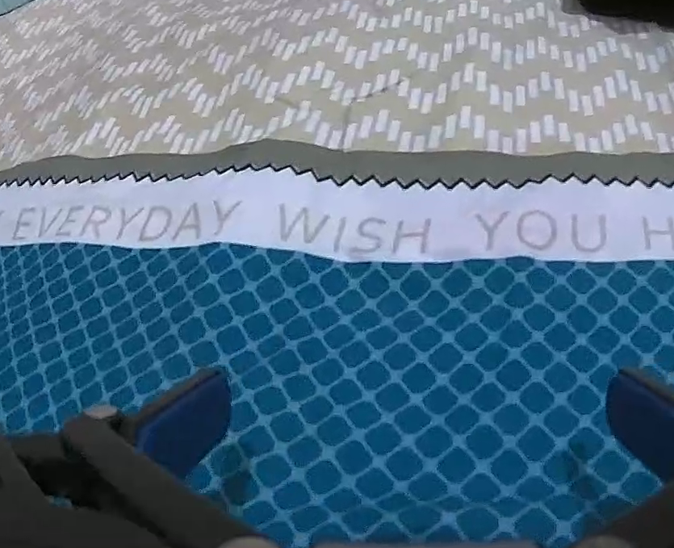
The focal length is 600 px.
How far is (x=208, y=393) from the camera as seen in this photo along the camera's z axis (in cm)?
13.3

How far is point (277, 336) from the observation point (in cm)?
22.6

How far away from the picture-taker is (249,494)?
0.630 ft

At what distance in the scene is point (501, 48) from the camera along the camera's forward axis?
0.998 feet

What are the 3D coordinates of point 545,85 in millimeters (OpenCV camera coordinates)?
(104, -96, 284)

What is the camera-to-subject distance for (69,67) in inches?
15.50

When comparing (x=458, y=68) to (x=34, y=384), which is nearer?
(x=34, y=384)

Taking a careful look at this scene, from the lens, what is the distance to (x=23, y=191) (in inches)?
12.34

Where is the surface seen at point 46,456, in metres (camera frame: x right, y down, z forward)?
(-0.050, 0.031, 0.091)

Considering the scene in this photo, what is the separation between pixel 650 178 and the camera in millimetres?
234

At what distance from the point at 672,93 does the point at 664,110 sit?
0.016 metres

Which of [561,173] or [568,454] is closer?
[568,454]

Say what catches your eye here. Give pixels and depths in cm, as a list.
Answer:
- bedspread [331,84]: 30.6 cm

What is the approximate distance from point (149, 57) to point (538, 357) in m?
0.309

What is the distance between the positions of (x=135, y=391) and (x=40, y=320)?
73 millimetres

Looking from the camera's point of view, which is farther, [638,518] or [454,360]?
[454,360]

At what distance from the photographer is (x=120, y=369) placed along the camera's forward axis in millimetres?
226

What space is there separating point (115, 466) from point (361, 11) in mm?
327
